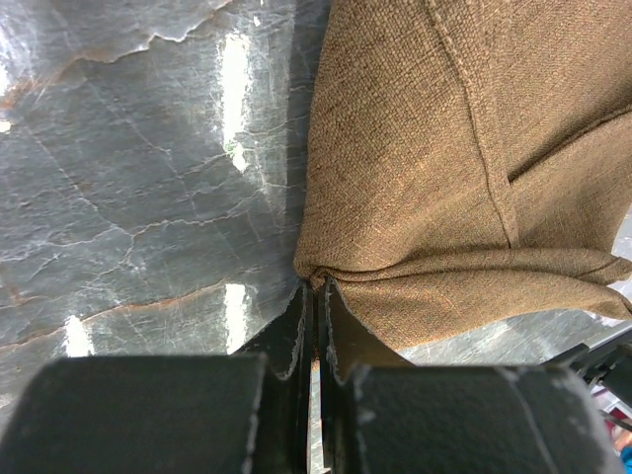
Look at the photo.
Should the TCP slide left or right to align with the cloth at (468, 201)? Right, that's it.
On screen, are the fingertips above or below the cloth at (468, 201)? In the photo, the fingertips are below the cloth at (468, 201).
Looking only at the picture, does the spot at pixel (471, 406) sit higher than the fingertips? No.
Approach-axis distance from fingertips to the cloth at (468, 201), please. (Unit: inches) The cloth at (468, 201) is 1.7 inches ahead.
